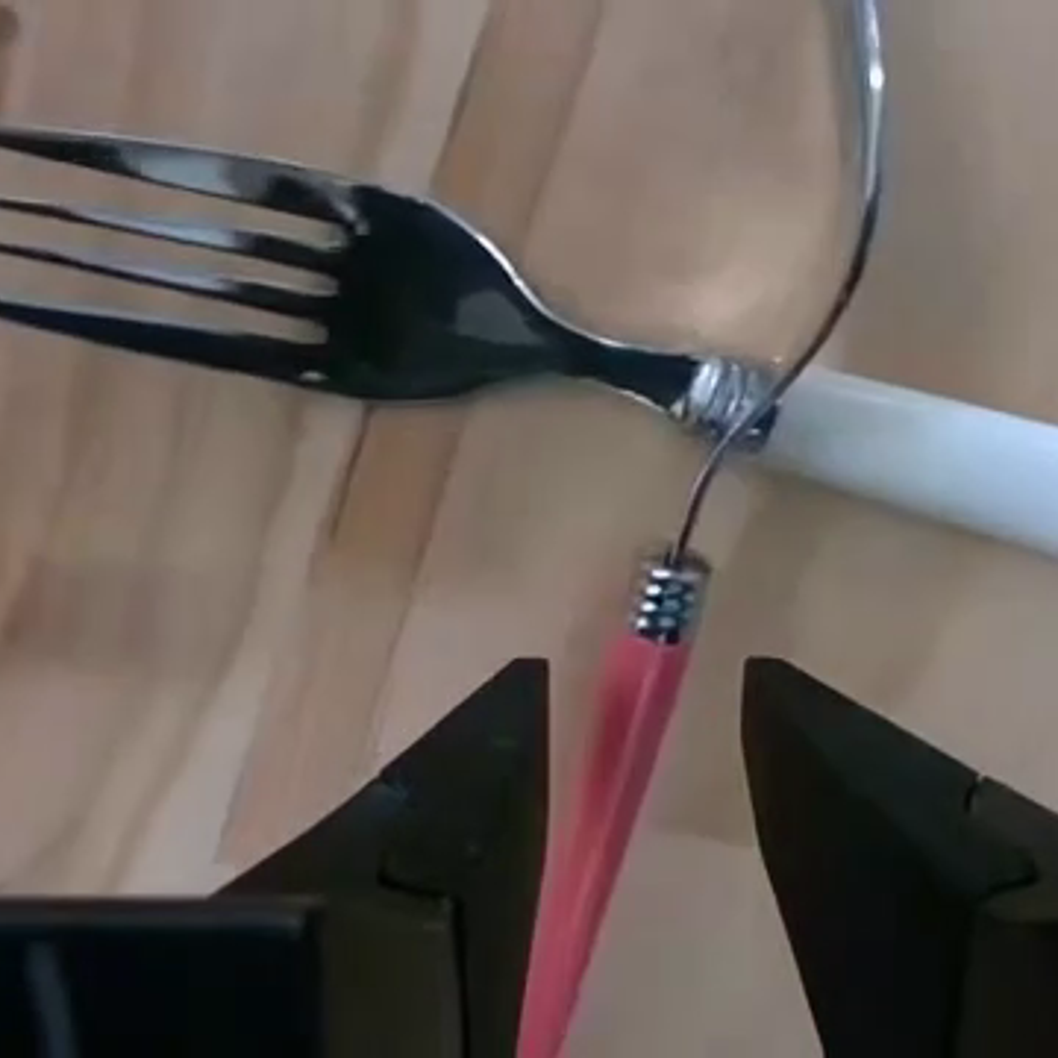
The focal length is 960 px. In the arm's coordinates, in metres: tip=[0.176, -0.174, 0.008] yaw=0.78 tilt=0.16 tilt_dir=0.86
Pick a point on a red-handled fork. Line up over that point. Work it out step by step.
Red-handled fork: pixel (630, 739)
Going straight down, the gripper lands at: (623, 630)
Gap right in the image ≈ 0.000 m
Gap up in the image ≈ -0.016 m
Image right, in the arm's axes = (cos(yaw), sin(yaw)) = (cos(0.78), sin(0.78)) = (0.711, 0.703)
Image up, in the arm's axes = (-sin(yaw), cos(yaw)) = (-0.703, 0.711)
Move = gap right · image right + gap up · image up = 0.000 · (0.711, 0.703) + (-0.016) · (-0.703, 0.711) = (0.011, -0.011) m
New position = tip + move = (0.176, -0.174) + (0.011, -0.011) = (0.187, -0.185) m
Distance to move = √(0.011² + (-0.011)²) = 0.016 m
Lined up to begin with (within 0.02 m)? 0.016 < 0.02, so yes
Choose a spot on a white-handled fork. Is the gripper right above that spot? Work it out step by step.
White-handled fork: pixel (1006, 486)
Going straight down, the gripper lands at: (623, 630)
Gap right in the image ≈ 0.052 m
Gap up in the image ≈ 0.019 m
Image right, in the arm's axes = (cos(yaw), sin(yaw)) = (cos(0.78), sin(0.78)) = (0.711, 0.703)
Image up, in the arm's axes = (-sin(yaw), cos(yaw)) = (-0.703, 0.711)
Move = gap right · image right + gap up · image up = 0.052 · (0.711, 0.703) + 0.019 · (-0.703, 0.711) = (0.024, 0.050) m
New position = tip + move = (0.176, -0.174) + (0.024, 0.050) = (0.200, -0.124) m
Distance to move = √(0.024² + 0.050²) = 0.055 m
Lined up (within 0.02 m)? 0.055 ≥ 0.02, so no
